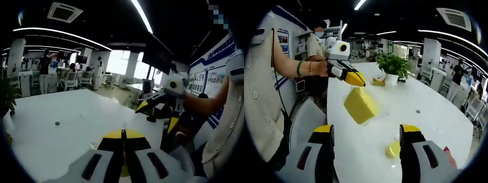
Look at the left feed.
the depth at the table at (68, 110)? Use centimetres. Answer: ~54.8 centimetres
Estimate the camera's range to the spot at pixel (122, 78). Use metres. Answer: ~5.136 metres
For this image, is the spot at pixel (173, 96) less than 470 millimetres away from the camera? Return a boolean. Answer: true
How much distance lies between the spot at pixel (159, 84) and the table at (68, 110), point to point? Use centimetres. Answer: ~452.8 centimetres
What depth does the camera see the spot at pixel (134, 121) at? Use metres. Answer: ~0.654 metres
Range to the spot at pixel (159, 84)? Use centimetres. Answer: ~427.3 centimetres
